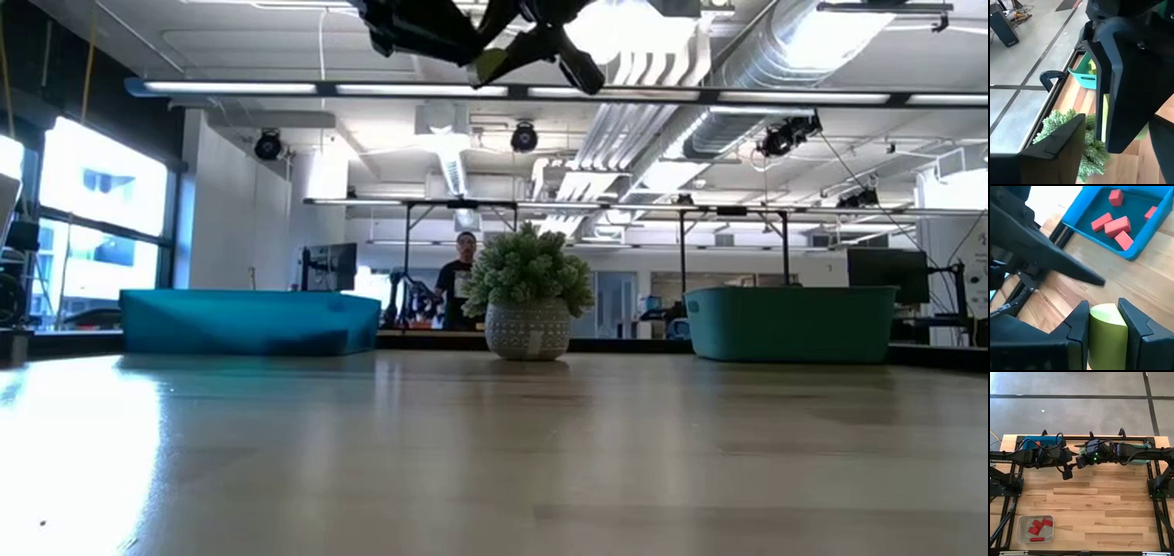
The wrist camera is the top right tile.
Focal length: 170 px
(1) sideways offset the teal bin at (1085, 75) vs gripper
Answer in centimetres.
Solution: Around 6 cm left.
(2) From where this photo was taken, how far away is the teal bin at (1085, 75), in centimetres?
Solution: The teal bin at (1085, 75) sits about 47 cm away.
